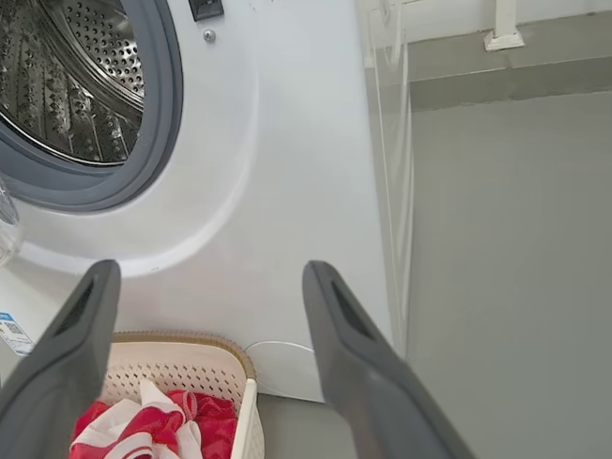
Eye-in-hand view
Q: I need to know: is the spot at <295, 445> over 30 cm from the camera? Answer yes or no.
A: yes
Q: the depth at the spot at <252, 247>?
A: 40.2 cm
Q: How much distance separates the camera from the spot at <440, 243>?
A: 74.7 cm
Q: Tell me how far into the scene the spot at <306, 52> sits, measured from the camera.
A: 28.9 cm
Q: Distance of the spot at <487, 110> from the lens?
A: 102.9 cm
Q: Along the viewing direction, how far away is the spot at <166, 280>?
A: 45.7 cm
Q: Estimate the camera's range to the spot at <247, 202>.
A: 37.2 cm
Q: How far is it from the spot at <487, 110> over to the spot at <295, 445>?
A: 79.1 cm
